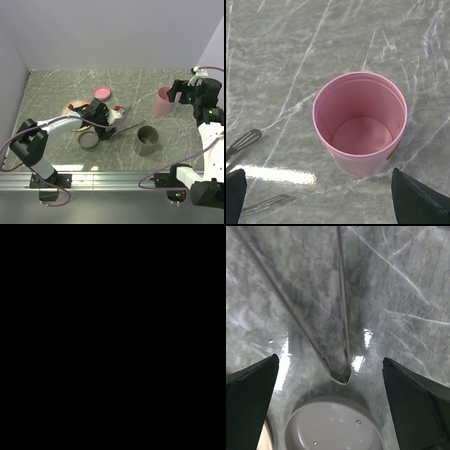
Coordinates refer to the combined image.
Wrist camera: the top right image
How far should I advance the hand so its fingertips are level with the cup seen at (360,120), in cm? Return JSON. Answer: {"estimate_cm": 23.2}
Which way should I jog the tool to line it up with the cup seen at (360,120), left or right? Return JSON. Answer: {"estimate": "right"}
